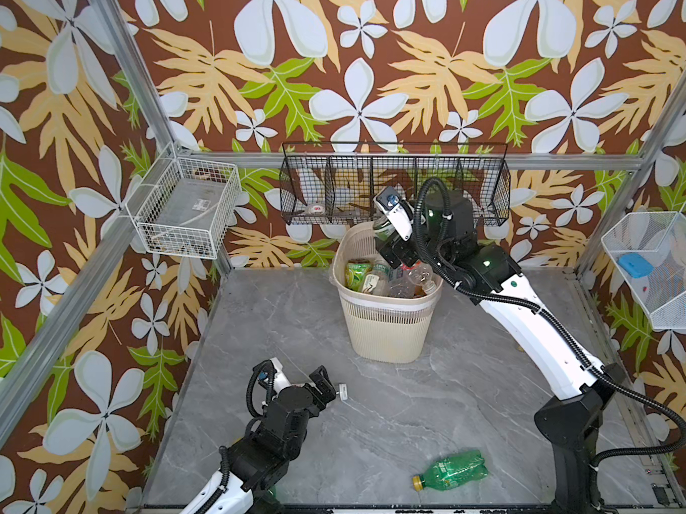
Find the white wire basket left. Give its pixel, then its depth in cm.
(184, 205), 87.0 cm
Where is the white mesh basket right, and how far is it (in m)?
(681, 273), 0.834 m
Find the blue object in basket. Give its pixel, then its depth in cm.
(634, 264), 87.4 cm
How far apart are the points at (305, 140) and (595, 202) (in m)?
0.823
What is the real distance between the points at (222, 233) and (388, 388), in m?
0.553
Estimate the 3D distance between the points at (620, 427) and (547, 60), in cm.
85.5
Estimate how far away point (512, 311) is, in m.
0.514
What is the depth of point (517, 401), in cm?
94.0
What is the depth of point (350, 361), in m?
1.016
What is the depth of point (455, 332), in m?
1.065
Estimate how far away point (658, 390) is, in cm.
91.2
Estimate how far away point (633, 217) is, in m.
1.015
